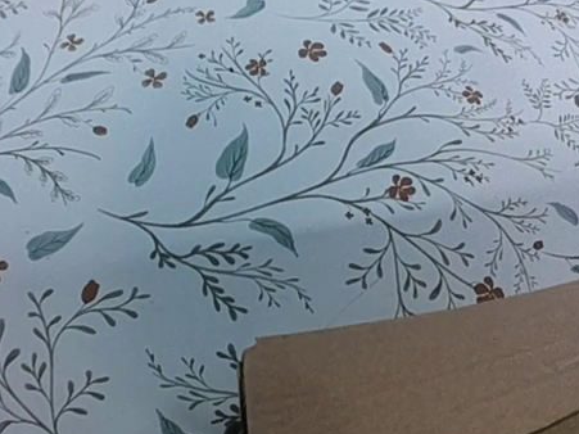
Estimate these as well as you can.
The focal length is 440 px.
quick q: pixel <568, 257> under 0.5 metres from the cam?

yes

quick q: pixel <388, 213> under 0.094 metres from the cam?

no

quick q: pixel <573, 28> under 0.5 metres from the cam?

yes

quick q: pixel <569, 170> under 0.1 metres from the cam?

no

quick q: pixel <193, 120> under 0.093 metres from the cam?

no

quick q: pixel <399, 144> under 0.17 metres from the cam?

no

